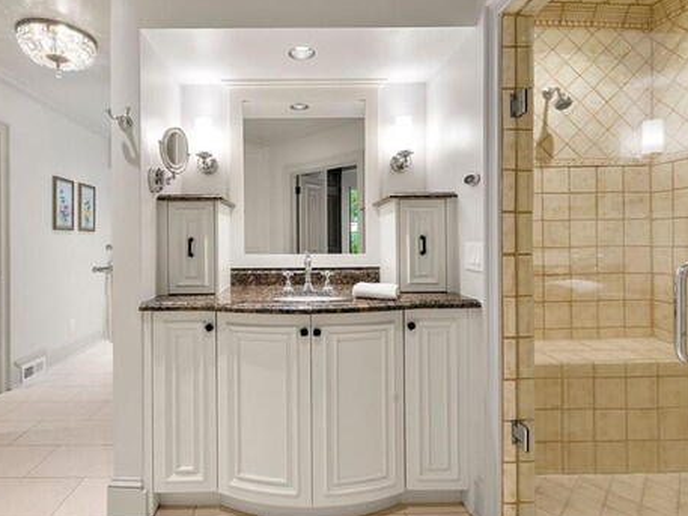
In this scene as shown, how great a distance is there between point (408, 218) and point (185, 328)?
3.84 feet

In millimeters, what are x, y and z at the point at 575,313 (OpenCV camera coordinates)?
(1338, 319, 2765)

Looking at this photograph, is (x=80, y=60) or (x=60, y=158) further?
(x=60, y=158)

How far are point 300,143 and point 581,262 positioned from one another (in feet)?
5.89

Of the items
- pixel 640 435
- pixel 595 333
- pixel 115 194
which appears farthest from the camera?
pixel 595 333

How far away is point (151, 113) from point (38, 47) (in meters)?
1.17

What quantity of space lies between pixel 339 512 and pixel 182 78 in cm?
226

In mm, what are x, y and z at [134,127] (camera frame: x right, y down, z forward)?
(-892, -558, 1751)

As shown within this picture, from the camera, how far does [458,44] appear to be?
81.1 inches

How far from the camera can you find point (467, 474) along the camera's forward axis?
1.97 m

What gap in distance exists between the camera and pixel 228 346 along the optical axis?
179 centimetres

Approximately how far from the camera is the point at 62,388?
329cm

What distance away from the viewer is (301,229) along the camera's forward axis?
102 inches

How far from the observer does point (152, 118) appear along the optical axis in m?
1.89

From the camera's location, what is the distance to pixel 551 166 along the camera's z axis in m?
2.73

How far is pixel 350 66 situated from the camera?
7.52ft

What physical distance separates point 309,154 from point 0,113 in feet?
8.29

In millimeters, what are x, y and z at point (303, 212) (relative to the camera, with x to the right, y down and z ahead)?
(-252, -272, 2585)

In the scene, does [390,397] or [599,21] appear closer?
[390,397]

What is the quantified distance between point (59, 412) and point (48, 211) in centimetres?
189

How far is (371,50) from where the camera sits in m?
2.10

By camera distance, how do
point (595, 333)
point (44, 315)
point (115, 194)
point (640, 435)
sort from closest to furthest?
point (115, 194), point (640, 435), point (595, 333), point (44, 315)

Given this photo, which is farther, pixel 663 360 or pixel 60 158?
pixel 60 158
